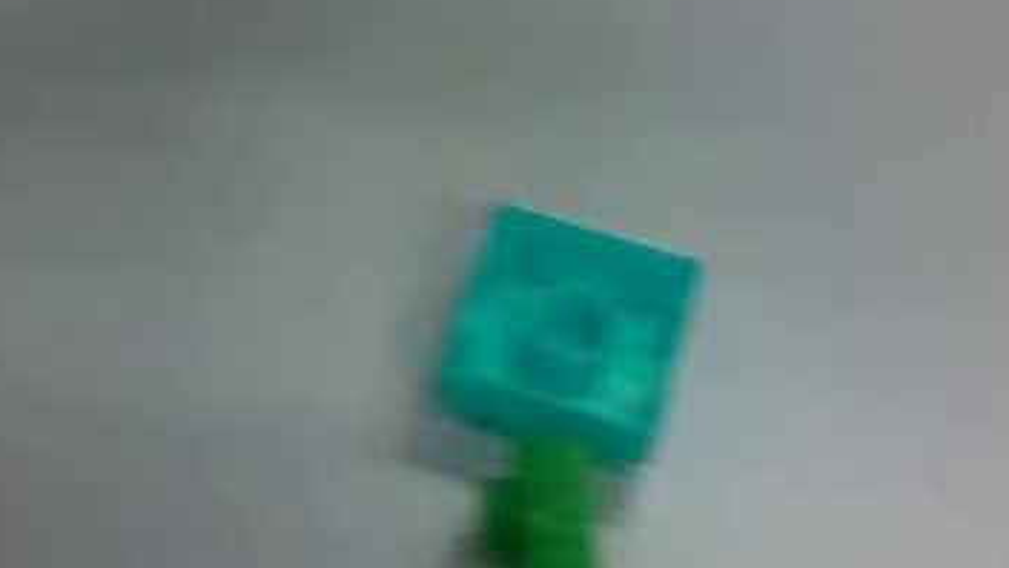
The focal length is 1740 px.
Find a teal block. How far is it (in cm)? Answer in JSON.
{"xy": [568, 331], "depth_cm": 25.1}
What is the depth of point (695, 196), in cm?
27.6
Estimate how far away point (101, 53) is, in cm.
29.0
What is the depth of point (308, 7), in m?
0.298
